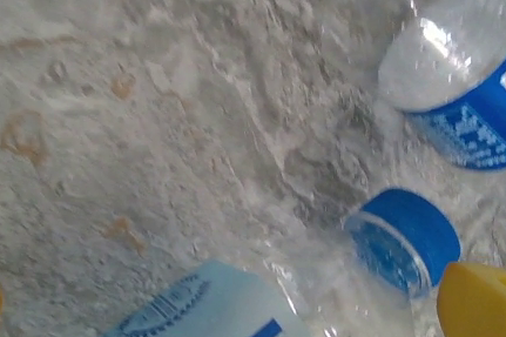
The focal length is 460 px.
Input: Turn this photo upside down. Is the gripper then to the left or right of the blue cap at pixel <406, 241>?
Output: right
Input: Looking through the wrist camera, on which side of the gripper would you not find the blue cap at pixel <406, 241>: right or left?
Output: left
Input: If y grows downward from the top of the photo, does the blue cap at pixel <406, 241> have a bigger y than the bottle at pixel <427, 22>?
Output: yes
